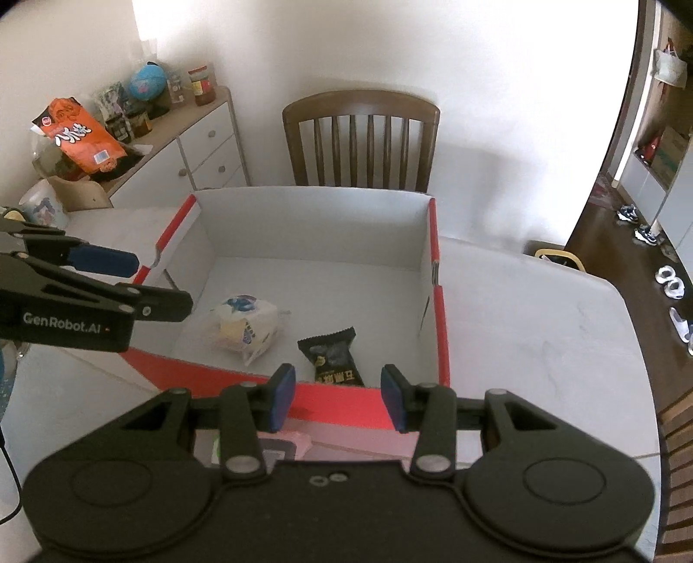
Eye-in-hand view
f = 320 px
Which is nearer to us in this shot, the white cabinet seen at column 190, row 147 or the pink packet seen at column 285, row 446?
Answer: pink packet
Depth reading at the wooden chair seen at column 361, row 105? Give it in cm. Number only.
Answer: 81.7
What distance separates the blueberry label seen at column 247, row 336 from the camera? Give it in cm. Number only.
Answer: 29.7
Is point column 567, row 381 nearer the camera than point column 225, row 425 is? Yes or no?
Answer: no
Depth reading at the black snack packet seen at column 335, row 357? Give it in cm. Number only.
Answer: 29.2
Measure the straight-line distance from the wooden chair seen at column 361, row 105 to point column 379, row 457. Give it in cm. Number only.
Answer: 89.1
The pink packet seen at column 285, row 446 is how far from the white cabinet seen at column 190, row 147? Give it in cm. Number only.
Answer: 88.5
